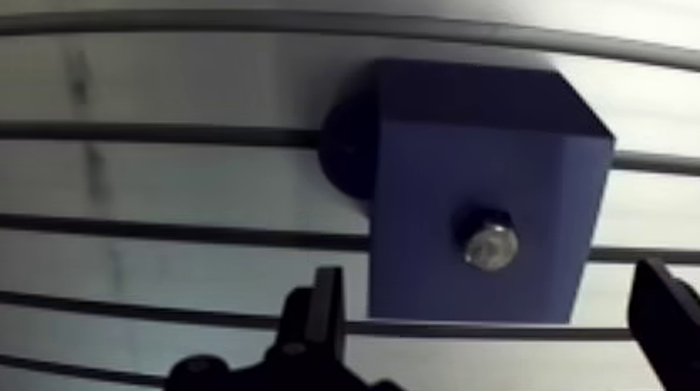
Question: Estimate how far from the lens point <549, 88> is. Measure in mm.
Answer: Point <549, 88> sits about 229 millimeters away.

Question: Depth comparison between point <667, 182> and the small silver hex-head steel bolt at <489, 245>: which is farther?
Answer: I'd go with point <667, 182>.

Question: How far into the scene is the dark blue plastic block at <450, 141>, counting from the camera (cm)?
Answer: It's about 19.2 centimeters away.

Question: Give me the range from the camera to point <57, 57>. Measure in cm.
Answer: Its depth is about 25.5 centimeters.

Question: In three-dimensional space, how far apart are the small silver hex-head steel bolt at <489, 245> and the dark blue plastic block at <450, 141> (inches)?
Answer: Roughly 1.4 inches in a straight line.

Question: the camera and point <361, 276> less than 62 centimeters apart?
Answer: yes

